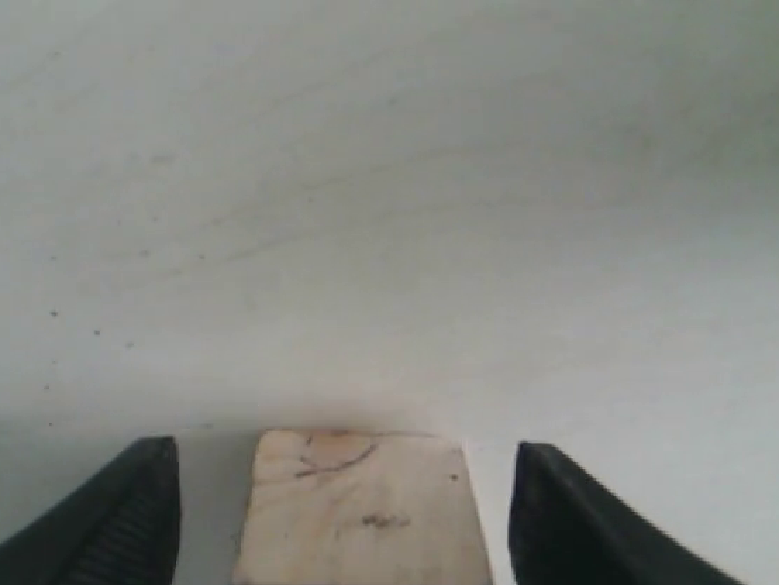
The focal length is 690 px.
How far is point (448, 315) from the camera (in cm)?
12.7
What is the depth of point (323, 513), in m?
0.114
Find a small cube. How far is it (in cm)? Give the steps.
Pixel: (362, 544)
Opposite edges: (238, 552), (486, 552)
Apparent span = 486 - 238 = 248 px
True span ≈ 3.7 cm
Depth = focal length × true span / apparent span = 690 × 3.7 / 248 = 10.3 cm
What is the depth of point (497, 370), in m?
0.131
